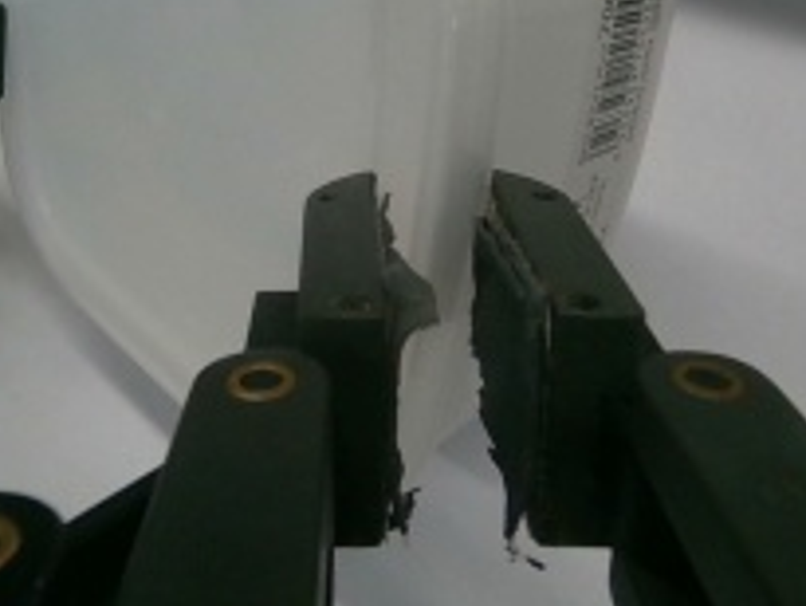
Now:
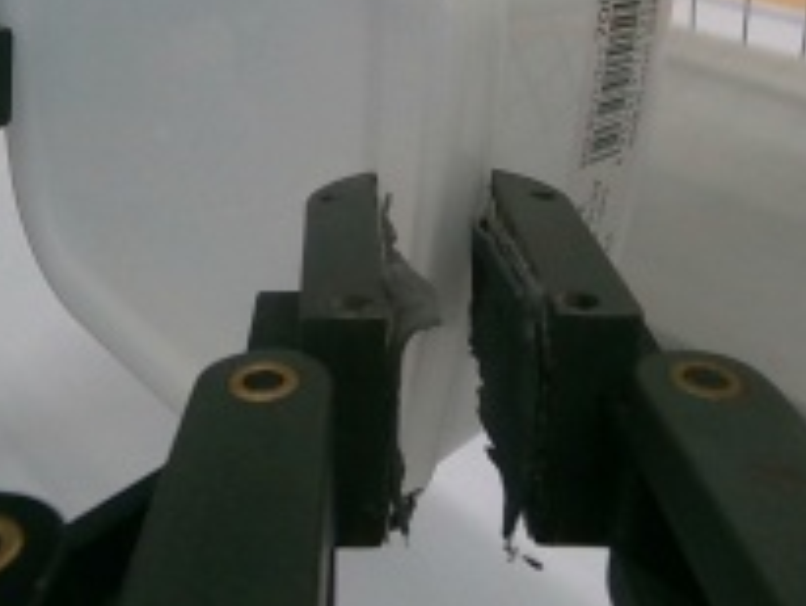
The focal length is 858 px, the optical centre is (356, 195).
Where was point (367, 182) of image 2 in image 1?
moved
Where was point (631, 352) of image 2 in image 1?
on the gripper
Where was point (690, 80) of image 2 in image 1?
out of view
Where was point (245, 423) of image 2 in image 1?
on the gripper
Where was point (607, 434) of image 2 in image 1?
on the gripper
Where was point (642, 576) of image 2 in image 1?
on the gripper
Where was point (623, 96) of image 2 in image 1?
moved
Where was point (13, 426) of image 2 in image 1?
out of view
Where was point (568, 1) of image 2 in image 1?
moved
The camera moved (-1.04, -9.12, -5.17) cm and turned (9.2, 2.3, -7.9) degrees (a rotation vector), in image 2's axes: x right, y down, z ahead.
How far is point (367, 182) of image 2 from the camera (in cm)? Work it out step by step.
In image 1: it moved, so can't triangulate
Estimated depth ≈ 10.8 cm
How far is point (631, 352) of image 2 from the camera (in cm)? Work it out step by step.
In image 1: it moves with the camera, so can't triangulate
Estimated depth ≈ 7.5 cm
